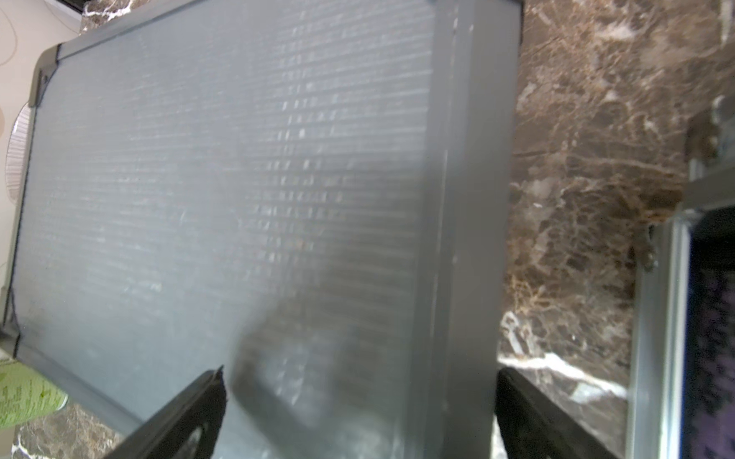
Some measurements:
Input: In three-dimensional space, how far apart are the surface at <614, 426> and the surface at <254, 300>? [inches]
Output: 6.8 inches
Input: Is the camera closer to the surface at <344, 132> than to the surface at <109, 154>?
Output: yes
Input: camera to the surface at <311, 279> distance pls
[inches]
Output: 3.5 inches
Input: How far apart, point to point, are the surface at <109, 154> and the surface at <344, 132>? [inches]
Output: 5.8 inches
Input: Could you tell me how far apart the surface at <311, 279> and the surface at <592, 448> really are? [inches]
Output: 3.0 inches
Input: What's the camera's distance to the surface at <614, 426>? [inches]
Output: 5.4 inches
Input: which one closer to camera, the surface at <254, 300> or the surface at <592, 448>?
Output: the surface at <592, 448>
